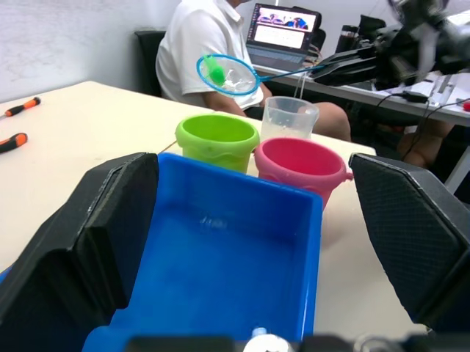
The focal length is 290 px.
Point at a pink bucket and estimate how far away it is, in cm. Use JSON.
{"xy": [294, 161], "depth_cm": 39.7}
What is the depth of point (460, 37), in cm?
27.5
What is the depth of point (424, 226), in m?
0.063
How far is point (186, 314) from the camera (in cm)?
23.4
